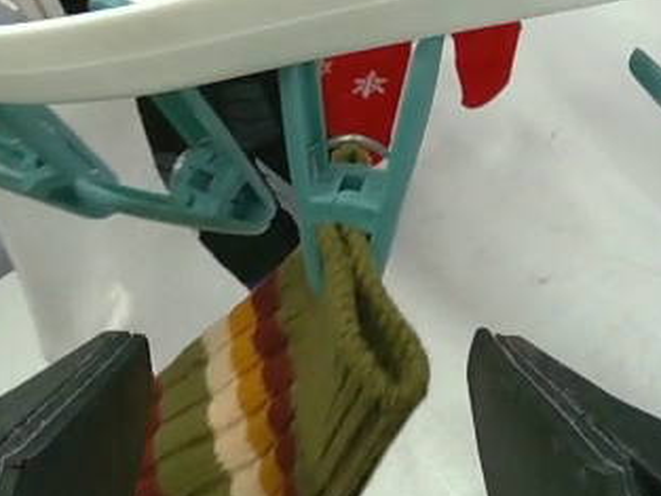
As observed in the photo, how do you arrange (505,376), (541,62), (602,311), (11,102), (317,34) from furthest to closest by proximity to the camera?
(541,62)
(602,311)
(11,102)
(317,34)
(505,376)

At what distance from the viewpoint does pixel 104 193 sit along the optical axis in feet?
0.675

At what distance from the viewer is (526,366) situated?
120 millimetres

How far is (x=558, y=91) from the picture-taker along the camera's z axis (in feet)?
2.313

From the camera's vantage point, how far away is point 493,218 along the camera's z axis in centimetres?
65.4

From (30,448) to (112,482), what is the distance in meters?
0.037

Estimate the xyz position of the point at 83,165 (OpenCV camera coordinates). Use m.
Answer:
(-0.061, -0.020, 0.203)

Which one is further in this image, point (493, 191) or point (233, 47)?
point (493, 191)

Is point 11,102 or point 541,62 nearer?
point 11,102

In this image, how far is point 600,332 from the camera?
0.591 meters

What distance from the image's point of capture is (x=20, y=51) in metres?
0.162

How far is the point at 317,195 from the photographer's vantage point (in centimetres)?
16.4

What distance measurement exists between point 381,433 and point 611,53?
645mm

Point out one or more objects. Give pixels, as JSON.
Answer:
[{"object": "teal clip", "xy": [353, 163]}]

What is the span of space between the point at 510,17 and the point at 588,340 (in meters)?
0.484

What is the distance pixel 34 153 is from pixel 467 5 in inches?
4.40

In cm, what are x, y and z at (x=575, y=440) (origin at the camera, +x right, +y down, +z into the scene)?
(2.7, 2.2, 9.4)

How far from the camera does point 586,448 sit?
0.300 feet
